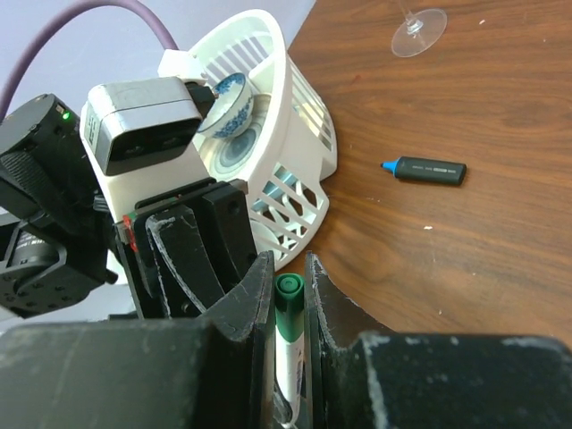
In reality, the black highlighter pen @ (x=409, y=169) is 2.4 centimetres wide.
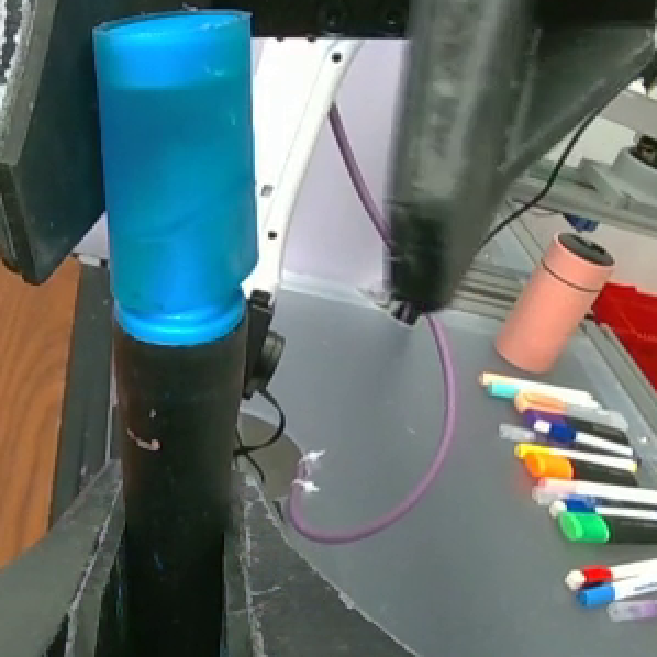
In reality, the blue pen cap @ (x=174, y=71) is 1.7 centimetres wide.
